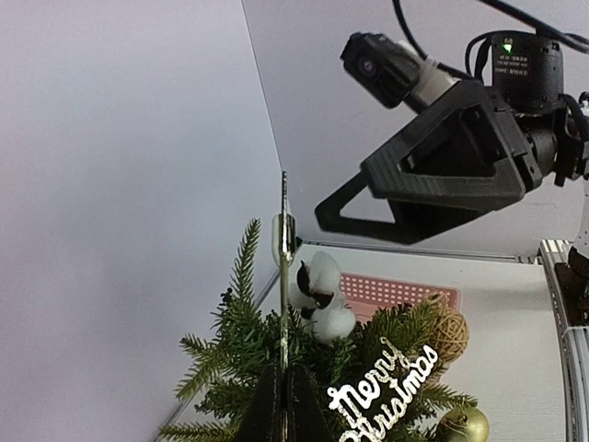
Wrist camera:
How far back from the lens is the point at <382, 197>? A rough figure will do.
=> 12 cm
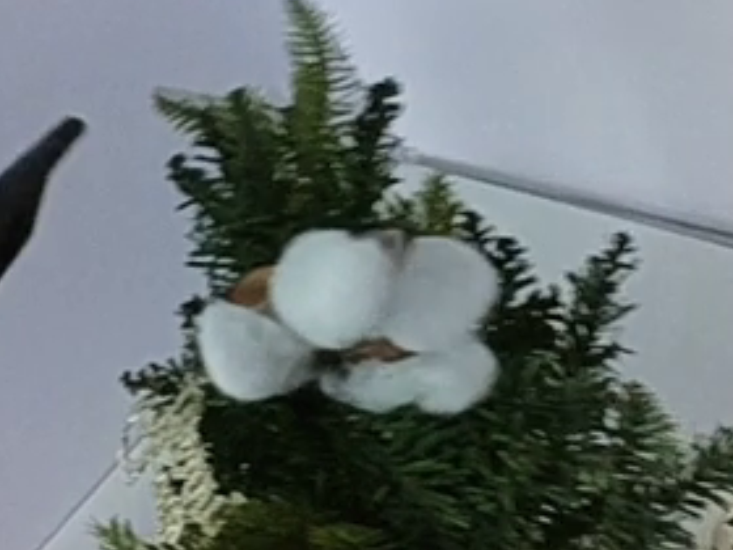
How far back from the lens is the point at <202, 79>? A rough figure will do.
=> 82 cm
